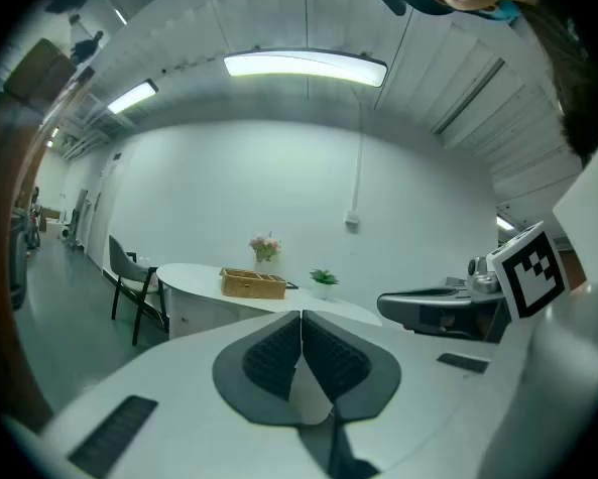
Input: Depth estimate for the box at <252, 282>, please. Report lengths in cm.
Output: It's 69.0cm away.
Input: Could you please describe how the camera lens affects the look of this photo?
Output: Strong fisheye distortion with dark corners
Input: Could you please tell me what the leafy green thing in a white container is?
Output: A potted plant
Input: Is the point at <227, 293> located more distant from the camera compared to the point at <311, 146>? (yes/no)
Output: No.
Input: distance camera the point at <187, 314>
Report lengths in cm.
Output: Somewhere near 60.6cm.
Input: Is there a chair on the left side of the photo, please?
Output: Yes, there is a chair on the left side.
